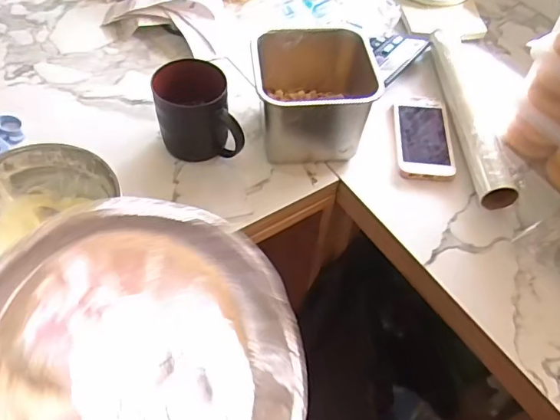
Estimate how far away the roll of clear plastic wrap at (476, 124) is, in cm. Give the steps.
Edge pixels: (435, 31), (503, 207)
Physical span across the line of sight: about 24.5 cm
Span in pixels = sqrt((503 - 435)^2 + (207 - 31)^2) = 189 px
Focal length: about 490 px
Distance from the camera = focal length * physical span / span in pixels = 490 * 24.5 / 189 = 63.5 cm
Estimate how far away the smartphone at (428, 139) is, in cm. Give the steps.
Edge pixels: (424, 98), (424, 179)
Physical span across the line of sight: about 10.3 cm
Span in pixels = 179 - 98 = 81 px
Distance from the camera = focal length * physical span / span in pixels = 490 * 10.3 / 81 = 62.3 cm
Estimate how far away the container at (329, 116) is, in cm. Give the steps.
Edge pixels: (317, 28), (317, 161)
Physical span across the line of sight: about 16.2 cm
Span in pixels = 161 - 28 = 133 px
Distance from the camera = focal length * physical span / span in pixels = 490 * 16.2 / 133 = 59.7 cm
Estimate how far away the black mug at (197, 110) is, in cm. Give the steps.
Edge pixels: (182, 58), (209, 159)
Physical span across the line of sight: about 12.2 cm
Span in pixels = sqrt((209 - 182)^2 + (159 - 58)^2) = 105 px
Distance from the camera = focal length * physical span / span in pixels = 490 * 12.2 / 105 = 56.9 cm
